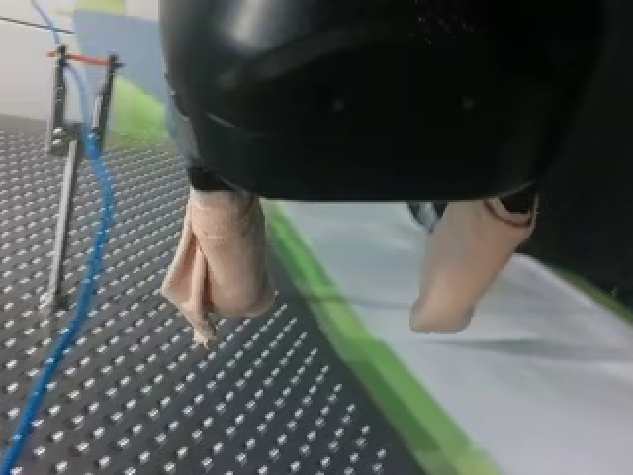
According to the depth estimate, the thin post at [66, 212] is 38.5 cm from the camera.
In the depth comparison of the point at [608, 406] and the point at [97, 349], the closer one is the point at [97, 349].
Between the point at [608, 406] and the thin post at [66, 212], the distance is 45.9 cm.
